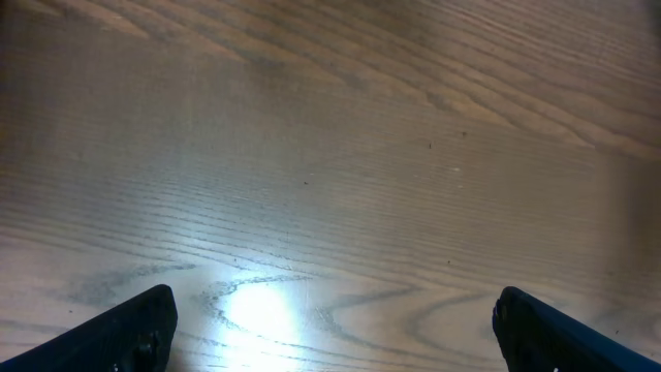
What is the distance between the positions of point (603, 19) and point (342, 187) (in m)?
0.324

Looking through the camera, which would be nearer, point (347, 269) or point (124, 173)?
point (124, 173)

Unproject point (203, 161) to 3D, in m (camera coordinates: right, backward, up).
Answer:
(-0.110, -0.285, 0.021)

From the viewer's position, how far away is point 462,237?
0.352m

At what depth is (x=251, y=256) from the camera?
308 mm

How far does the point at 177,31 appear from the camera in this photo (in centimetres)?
26.3

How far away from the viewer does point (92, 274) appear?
0.923 ft

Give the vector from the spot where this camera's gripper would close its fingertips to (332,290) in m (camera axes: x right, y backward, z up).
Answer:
(0.000, -0.236, -0.069)

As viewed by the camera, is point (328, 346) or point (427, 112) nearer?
point (427, 112)

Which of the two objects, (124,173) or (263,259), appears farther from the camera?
(263,259)

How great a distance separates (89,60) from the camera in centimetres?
25.4

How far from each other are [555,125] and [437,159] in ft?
0.460

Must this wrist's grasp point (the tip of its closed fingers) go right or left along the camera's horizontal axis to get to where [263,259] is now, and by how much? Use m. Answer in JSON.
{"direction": "left", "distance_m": 0.063}

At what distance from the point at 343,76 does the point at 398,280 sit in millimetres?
208

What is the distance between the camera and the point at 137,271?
289mm

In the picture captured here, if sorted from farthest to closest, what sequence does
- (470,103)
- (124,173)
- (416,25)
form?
(470,103) > (416,25) > (124,173)

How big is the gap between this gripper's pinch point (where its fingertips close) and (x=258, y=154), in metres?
0.217

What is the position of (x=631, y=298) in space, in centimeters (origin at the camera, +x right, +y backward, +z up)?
(37.7, -41.9, -14.1)

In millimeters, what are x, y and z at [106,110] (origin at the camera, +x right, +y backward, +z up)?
(-179, -263, 61)

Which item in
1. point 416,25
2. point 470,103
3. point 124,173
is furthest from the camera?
point 470,103

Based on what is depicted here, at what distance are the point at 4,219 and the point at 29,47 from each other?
5.27 inches

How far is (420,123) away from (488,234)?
0.143m

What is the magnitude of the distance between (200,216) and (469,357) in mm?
333

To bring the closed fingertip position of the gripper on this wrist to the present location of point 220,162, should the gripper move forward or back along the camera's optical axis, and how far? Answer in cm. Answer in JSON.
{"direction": "forward", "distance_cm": 19.2}

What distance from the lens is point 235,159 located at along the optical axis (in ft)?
0.952

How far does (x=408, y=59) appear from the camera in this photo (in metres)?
0.307

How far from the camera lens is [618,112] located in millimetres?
367
